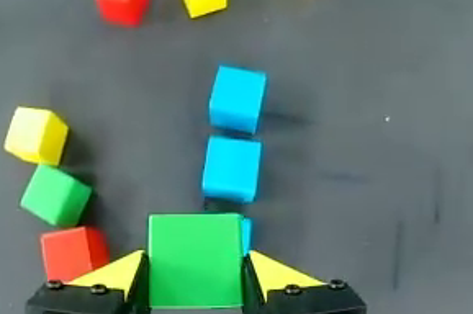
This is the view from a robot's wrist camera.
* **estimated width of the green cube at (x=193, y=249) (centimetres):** 3
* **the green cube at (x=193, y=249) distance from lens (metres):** 0.10
